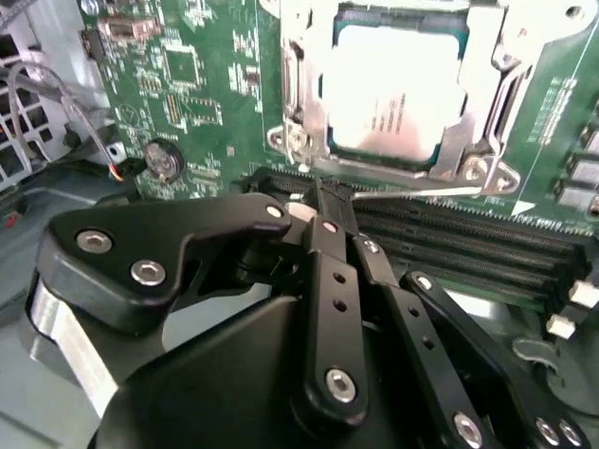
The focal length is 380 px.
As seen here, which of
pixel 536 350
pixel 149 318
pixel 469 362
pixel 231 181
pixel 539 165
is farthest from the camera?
pixel 231 181

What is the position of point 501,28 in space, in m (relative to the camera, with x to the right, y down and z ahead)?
(0.059, -0.057, 0.108)

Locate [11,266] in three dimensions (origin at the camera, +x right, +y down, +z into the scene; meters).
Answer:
(-0.155, 0.023, 0.199)

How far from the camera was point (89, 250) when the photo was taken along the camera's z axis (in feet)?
0.232

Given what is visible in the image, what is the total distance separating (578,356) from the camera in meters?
0.158

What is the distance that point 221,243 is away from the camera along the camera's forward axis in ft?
0.321

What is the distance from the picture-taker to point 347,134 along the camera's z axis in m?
0.144

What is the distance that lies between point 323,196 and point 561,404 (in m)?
0.121

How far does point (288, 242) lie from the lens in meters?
0.112

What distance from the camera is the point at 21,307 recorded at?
174 mm

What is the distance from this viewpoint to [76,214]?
0.077 meters

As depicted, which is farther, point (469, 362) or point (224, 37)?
point (224, 37)

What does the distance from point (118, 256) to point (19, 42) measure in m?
0.207

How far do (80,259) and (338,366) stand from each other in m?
0.051

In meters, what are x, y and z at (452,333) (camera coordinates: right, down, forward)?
(0.043, 0.031, 0.105)

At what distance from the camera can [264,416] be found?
6.1cm

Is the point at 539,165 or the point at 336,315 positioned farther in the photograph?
the point at 539,165

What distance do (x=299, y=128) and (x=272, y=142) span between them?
0.020 m

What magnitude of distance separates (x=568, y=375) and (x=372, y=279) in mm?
109

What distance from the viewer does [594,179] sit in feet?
0.400

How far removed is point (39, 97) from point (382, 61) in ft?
0.683

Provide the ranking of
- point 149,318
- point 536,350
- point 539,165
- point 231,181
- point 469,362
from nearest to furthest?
point 149,318 → point 469,362 → point 539,165 → point 536,350 → point 231,181

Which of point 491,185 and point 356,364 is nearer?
point 356,364
